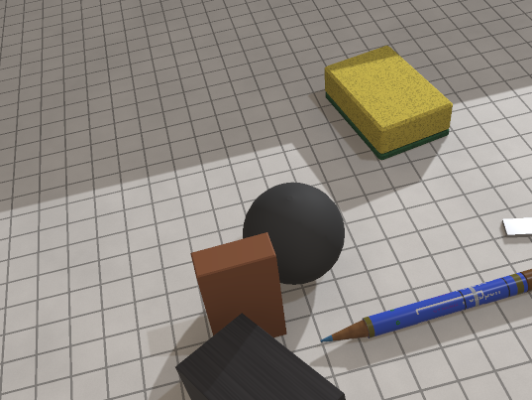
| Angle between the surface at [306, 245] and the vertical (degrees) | 33 deg |
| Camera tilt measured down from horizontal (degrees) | 46 deg |
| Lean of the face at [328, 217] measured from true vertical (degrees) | 42 deg |
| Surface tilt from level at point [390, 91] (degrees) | 0 deg |
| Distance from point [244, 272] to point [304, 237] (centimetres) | 5 cm |
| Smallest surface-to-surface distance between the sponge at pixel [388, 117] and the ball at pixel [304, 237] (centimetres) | 9 cm |
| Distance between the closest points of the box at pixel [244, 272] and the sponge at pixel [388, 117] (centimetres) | 16 cm |
